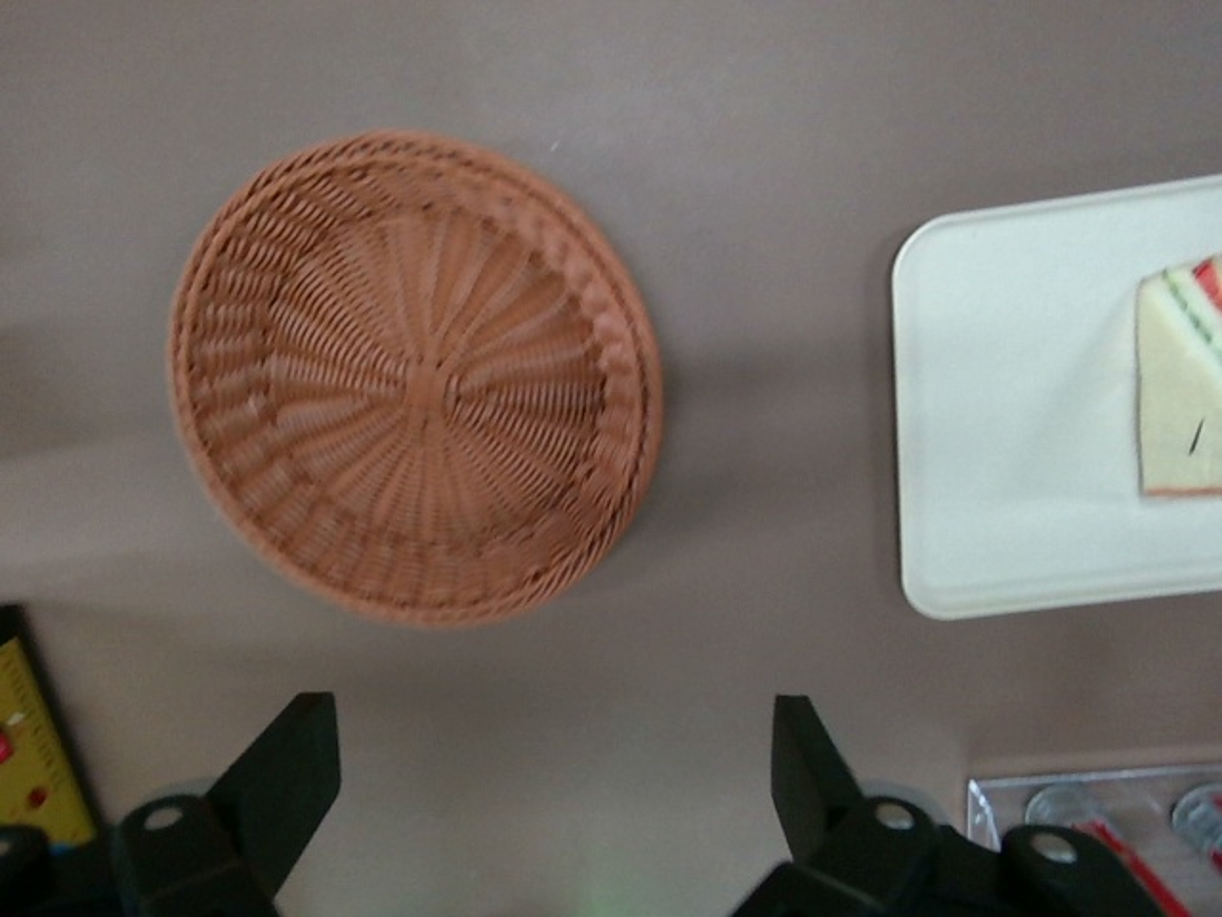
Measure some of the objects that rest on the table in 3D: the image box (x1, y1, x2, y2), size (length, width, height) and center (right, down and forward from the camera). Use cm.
1. brown wicker basket: [170, 132, 663, 627], [28.3, 28.0, 6.0], [-11.3, -4.0, 45.9] cm

